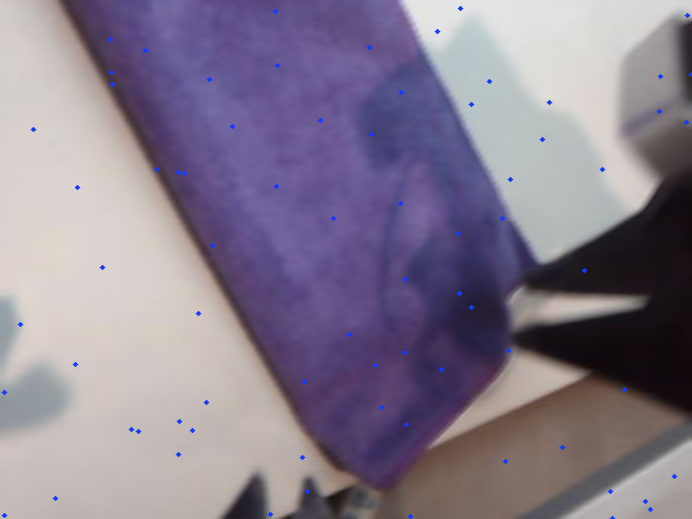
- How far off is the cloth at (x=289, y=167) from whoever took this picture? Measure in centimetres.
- around 28.7cm
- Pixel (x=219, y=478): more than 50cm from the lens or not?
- nope
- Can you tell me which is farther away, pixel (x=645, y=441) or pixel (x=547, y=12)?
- pixel (x=645, y=441)
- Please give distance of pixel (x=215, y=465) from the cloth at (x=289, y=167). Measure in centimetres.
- around 12.2cm
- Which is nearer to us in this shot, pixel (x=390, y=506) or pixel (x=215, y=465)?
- pixel (x=215, y=465)
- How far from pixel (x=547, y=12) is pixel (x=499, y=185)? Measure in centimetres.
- around 11.1cm
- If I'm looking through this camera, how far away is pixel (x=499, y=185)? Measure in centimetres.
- around 36.7cm
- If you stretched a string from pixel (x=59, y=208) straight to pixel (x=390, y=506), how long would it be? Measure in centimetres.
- around 20.7cm
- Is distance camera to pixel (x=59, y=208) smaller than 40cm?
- yep
